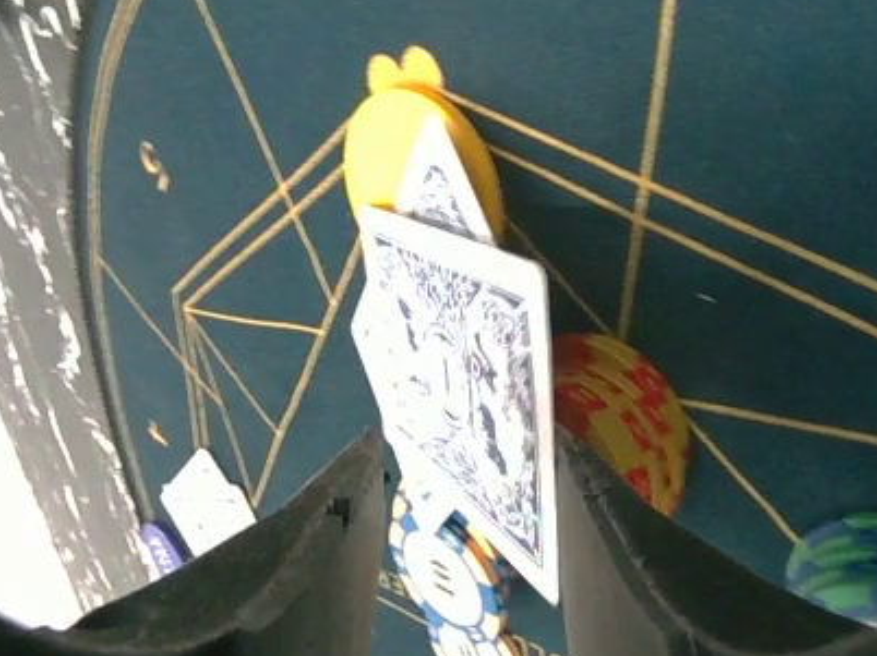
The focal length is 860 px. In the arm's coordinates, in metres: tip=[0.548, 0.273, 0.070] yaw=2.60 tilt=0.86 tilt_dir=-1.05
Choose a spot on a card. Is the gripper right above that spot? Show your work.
Card: pixel (467, 423)
Spot straight below the gripper: (513, 434)
Offset right in the picture: about -0.016 m
Offset up in the picture: about -0.008 m
Picture right, in the arm's axes = (cos(yaw), sin(yaw)) = (cos(2.60), sin(2.60)) = (-0.857, 0.516)
Picture up, in the arm's axes = (-sin(yaw), cos(yaw)) = (-0.516, -0.857)
Move = offset right * picture right + offset up * picture up = -0.016 * (-0.857, 0.516) + (-0.008) * (-0.516, -0.857) = (0.018, -0.001) m
Goal = tip + move = (0.548, 0.273) + (0.018, -0.001) = (0.566, 0.272) m
Length of the move = sqrt(0.018^2 + (-0.001)^2) = 0.018 m
Lined up (within 0.02 m)? 0.018 < 0.02, so yes
